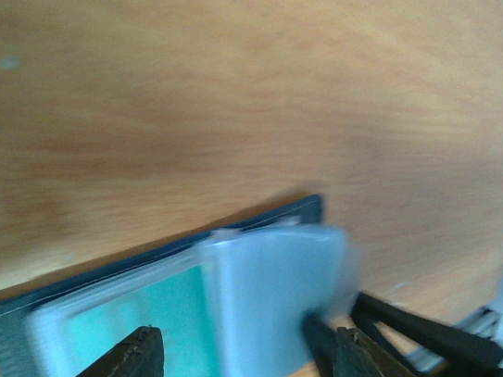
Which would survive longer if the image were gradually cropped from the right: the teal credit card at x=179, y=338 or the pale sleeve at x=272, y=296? the teal credit card
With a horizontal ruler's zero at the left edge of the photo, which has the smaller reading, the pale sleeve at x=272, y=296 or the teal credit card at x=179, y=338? the teal credit card
